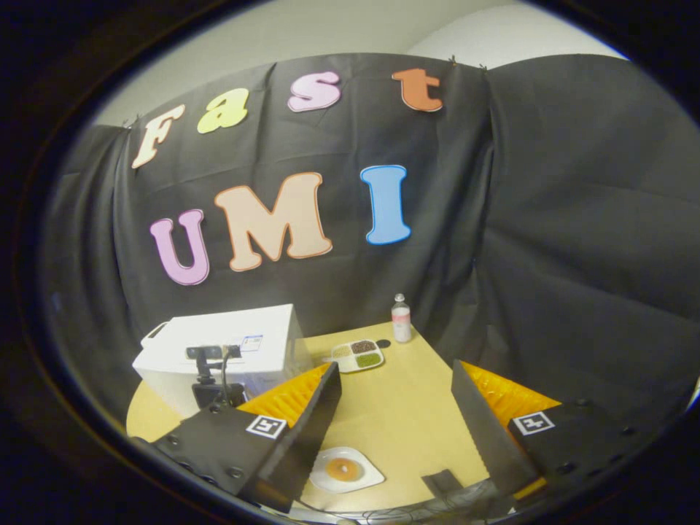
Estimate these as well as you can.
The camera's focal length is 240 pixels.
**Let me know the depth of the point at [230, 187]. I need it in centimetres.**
Approx. 67.1 cm.

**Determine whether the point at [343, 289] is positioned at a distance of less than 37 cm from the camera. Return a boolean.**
False

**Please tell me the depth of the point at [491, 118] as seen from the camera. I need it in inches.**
Approx. 26.3 in.

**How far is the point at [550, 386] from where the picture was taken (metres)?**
Approx. 0.471 m.

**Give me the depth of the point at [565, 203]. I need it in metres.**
Approx. 0.431 m.

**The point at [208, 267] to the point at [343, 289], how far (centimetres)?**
Approx. 50.3 cm.

